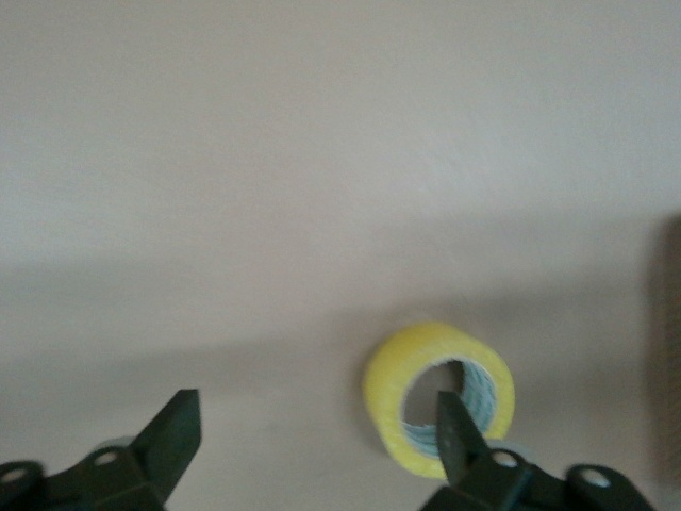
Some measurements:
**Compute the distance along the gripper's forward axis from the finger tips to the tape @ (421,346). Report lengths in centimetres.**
13.7 centimetres

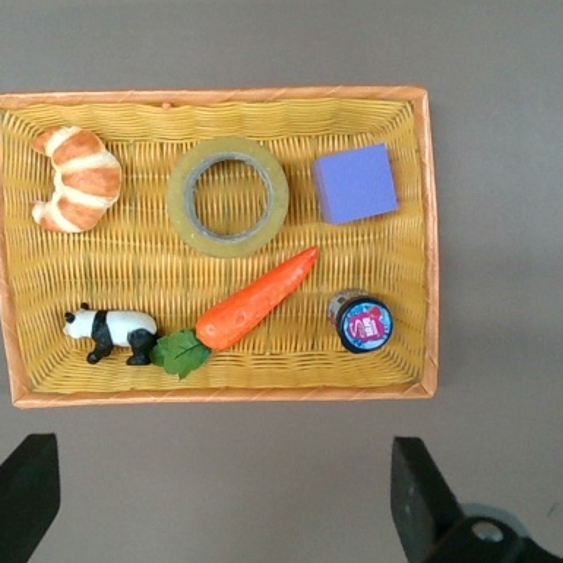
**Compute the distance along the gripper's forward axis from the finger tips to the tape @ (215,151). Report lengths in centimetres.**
36.5 centimetres

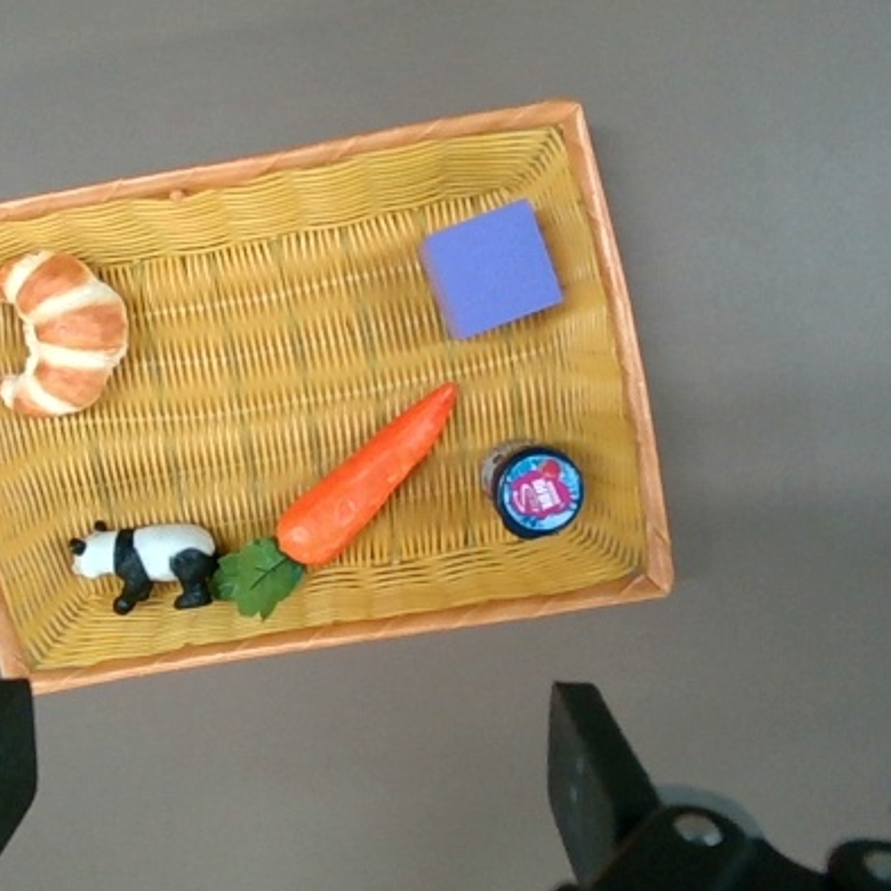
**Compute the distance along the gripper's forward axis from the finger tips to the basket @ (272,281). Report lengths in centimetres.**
39.8 centimetres

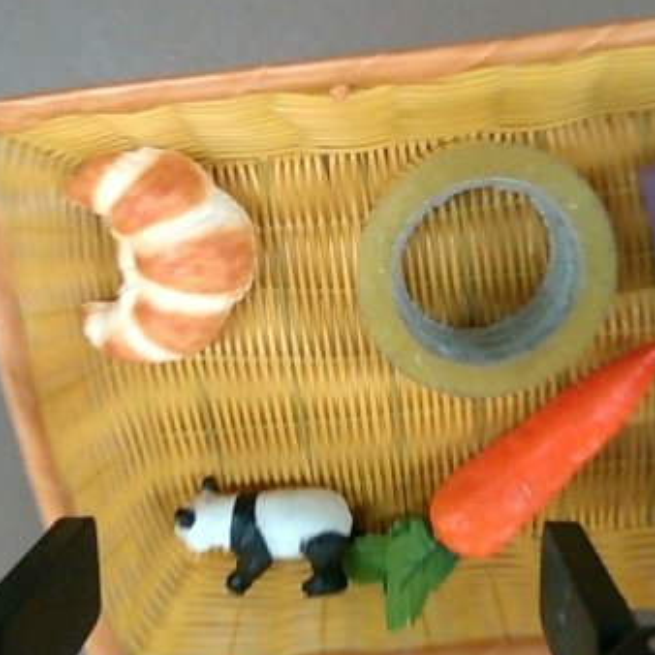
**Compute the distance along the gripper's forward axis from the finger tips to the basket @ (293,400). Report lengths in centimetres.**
22.1 centimetres

